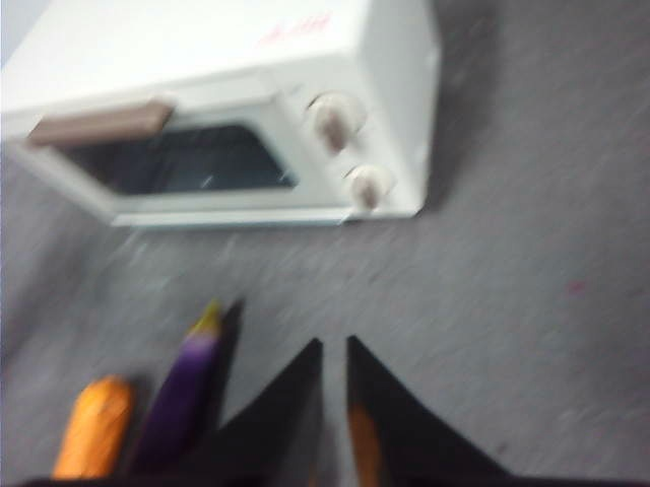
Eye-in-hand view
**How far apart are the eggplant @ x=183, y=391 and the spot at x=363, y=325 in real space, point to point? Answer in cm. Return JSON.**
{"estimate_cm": 15.8}

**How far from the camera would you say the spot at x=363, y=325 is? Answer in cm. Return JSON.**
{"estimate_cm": 38.7}

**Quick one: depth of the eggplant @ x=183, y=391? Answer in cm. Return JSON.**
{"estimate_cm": 38.0}

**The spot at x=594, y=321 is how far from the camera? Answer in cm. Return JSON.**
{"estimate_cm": 32.5}

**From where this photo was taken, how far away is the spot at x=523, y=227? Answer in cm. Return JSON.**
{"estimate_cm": 37.9}

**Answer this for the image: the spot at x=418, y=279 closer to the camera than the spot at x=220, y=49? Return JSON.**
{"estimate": false}

